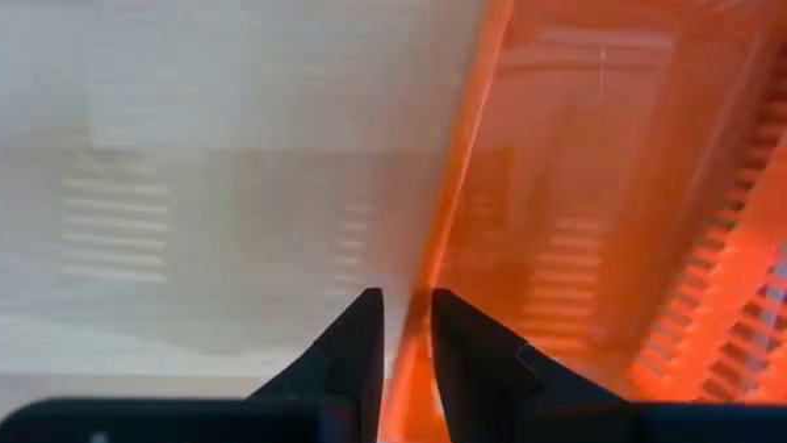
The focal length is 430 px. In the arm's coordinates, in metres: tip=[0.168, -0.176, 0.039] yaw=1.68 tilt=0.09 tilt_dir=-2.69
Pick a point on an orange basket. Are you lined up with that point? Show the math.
Orange basket: at (607, 241)
Going straight down, the gripper lands at: (399, 249)
Gap right in the image ≈ 0.074 m
Gap up in the image ≈ 0.005 m
Image right, in the arm's axes = (cos(yaw), sin(yaw)) = (cos(1.68), sin(1.68)) = (-0.109, 0.994)
Image up, in the arm's axes = (-sin(yaw), cos(yaw)) = (-0.994, -0.109)
Move = gap right × image right + gap up × image up = 0.074 × (-0.109, 0.994) + 0.005 × (-0.994, -0.109) = (-0.013, 0.073) m
New position = tip + move = (0.168, -0.176) + (-0.013, 0.073) = (0.155, -0.103) m
Distance to move = √((-0.013)² + 0.073²) = 0.074 m
Lined up (within 0.02 m)? 0.074 ≥ 0.02, so no
